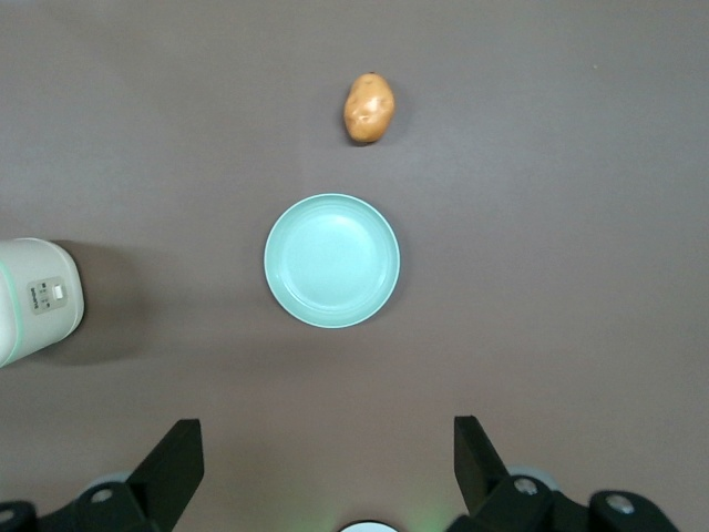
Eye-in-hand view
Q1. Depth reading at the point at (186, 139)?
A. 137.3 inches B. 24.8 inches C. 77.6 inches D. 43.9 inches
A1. B

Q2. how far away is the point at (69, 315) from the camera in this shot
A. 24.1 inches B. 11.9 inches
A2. A

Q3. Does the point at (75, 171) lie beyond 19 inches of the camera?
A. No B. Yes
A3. B

